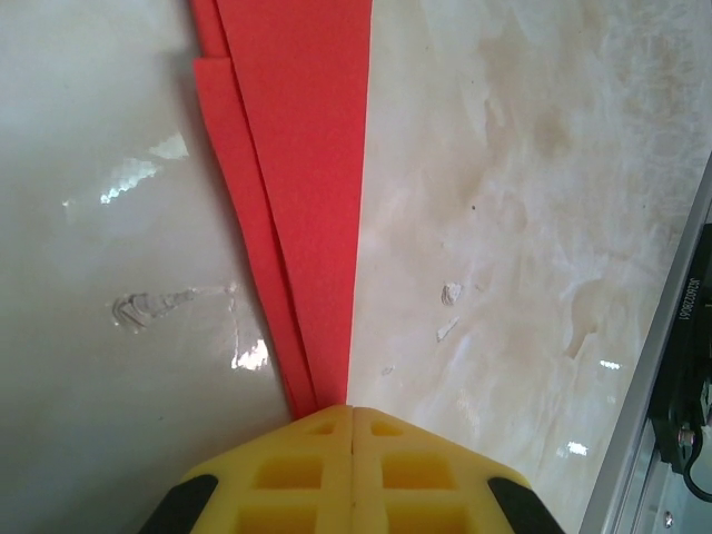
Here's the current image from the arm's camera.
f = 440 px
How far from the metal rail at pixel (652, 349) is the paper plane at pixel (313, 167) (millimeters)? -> Around 274 millimeters.
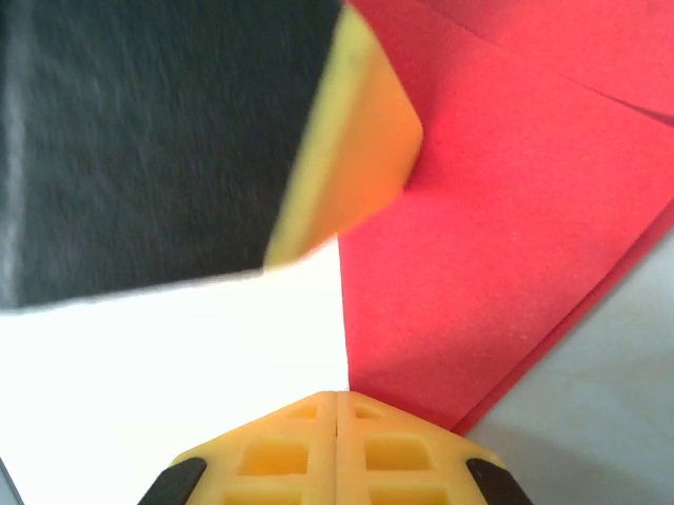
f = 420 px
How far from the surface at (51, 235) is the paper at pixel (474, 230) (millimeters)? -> Around 66 millimeters.
